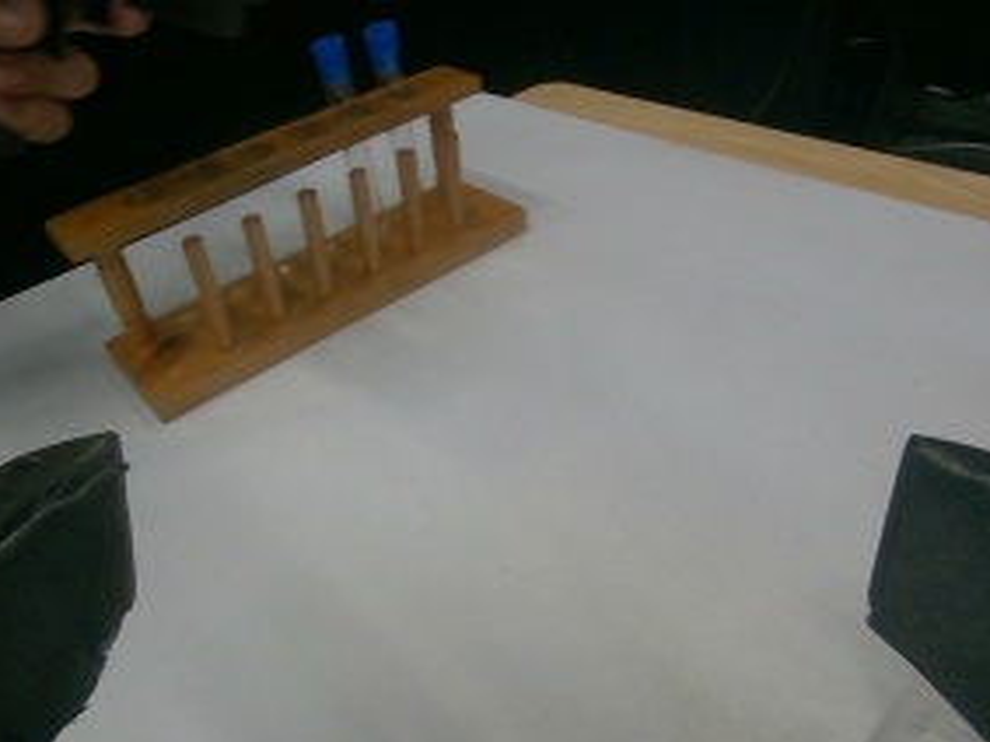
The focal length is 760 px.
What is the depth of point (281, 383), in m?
0.374
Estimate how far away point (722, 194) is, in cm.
46.0
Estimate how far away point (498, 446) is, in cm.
32.3
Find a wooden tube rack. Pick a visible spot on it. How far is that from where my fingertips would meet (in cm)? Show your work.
Where the fingertips would meet: pixel (482, 463), depth: about 11.2 cm
Wooden tube rack: pixel (190, 351), depth: about 37.8 cm
Forward = object depth - fingertip depth = 37.8 - 11.2 = 26.6 cm
Right of the fingertips: about -12.4 cm
Down from the fingertips: about -4.0 cm
Straight-line distance = sqrt(forward^2 + right^2 + down^2) = sqrt(26.6^2 + (-12.4)^2 + (-4.0)^2) = 29.6 cm
